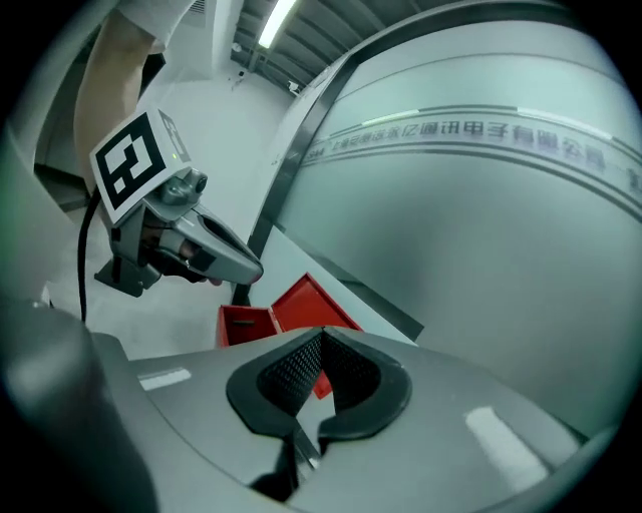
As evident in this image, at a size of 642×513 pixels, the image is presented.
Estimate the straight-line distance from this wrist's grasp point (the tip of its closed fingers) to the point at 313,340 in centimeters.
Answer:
1.3

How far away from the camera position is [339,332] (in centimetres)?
9.9

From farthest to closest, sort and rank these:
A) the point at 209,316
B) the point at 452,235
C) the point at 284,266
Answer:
the point at 209,316
the point at 284,266
the point at 452,235

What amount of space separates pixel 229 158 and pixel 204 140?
1.840 feet

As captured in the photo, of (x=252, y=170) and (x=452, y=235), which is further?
(x=252, y=170)

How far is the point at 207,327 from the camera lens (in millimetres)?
852

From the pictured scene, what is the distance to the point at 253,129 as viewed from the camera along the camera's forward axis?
2.029m

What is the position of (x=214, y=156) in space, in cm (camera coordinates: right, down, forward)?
(-178.5, -160.0, 191.2)

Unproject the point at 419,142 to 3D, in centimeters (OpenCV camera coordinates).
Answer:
(28.6, -32.7, 33.8)

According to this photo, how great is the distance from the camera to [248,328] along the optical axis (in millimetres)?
478

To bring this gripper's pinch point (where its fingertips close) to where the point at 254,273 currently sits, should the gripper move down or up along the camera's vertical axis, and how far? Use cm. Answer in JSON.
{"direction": "up", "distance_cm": 3.4}

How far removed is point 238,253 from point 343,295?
345mm

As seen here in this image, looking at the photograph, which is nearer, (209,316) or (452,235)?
(452,235)

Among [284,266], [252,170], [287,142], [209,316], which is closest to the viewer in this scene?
[284,266]

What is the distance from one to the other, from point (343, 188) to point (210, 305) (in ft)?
4.293

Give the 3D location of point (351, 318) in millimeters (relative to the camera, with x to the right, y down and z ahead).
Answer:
(78, 173, 381)

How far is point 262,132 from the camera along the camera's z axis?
6.973 feet

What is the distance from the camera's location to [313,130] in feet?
2.935

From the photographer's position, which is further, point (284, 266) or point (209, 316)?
point (209, 316)

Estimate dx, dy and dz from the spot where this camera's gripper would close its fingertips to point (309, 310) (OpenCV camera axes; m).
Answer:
(-0.035, 0.130, 0.363)

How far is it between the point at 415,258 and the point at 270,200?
0.934m

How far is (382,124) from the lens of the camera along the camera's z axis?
461 millimetres

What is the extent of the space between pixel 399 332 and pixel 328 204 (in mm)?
499

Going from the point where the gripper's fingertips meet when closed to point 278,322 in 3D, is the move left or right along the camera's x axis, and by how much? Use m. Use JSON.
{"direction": "left", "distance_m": 0.141}

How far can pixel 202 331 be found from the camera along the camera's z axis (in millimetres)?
801

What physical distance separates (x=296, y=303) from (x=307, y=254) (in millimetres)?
198

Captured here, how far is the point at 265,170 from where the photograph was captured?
4.932ft
